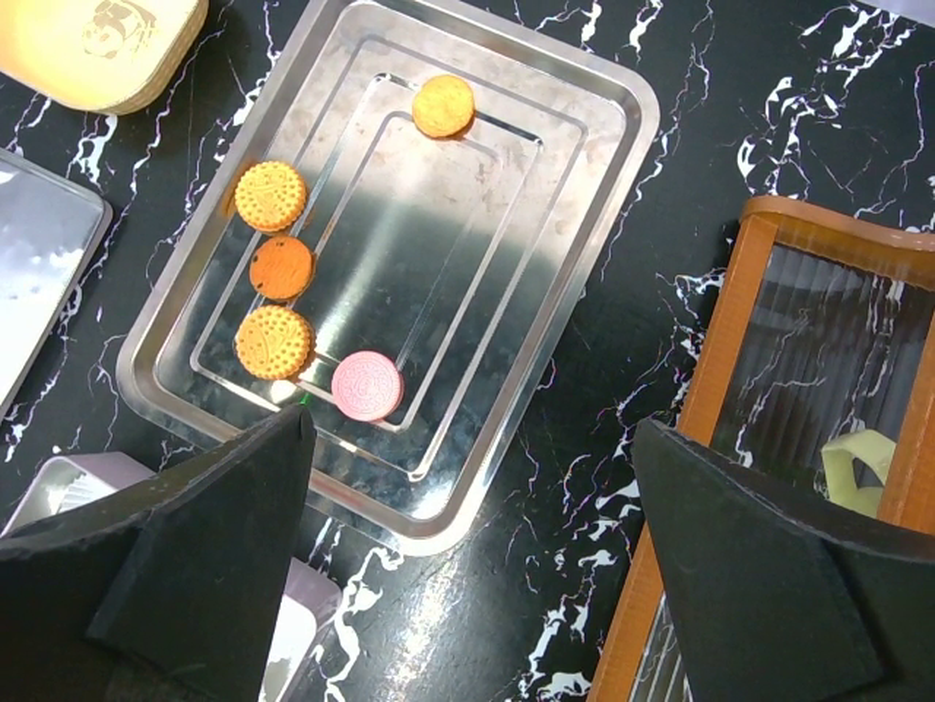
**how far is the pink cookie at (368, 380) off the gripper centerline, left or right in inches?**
left by 2.5 inches

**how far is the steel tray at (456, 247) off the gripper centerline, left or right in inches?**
left by 0.3 inches

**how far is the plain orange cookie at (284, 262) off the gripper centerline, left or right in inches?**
left by 4.9 inches

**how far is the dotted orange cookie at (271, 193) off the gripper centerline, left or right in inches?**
left by 5.2 inches

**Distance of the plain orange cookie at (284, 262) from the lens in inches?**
15.0 inches

